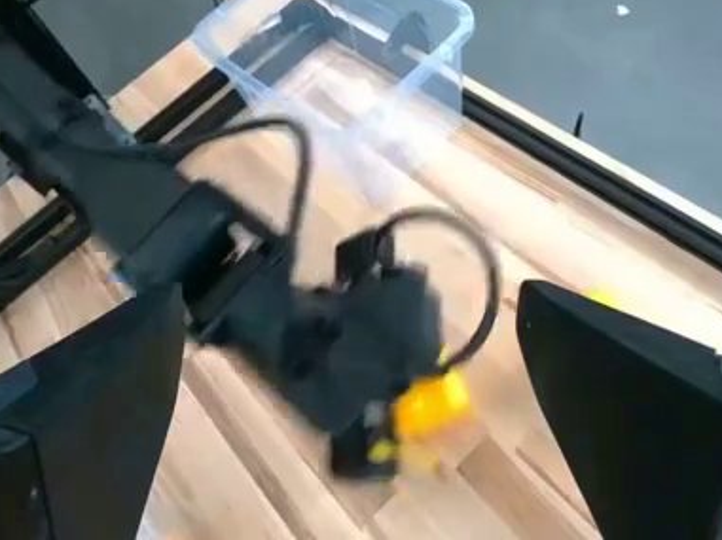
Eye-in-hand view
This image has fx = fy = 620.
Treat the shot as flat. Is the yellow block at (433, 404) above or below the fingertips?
below
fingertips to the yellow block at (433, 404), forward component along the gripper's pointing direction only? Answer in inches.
12.1
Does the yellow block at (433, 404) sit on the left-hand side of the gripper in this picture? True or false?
false
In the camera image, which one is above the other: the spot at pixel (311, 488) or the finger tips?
the finger tips
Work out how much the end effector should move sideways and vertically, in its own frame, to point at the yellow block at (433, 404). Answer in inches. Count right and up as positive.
[3.8, -10.6]
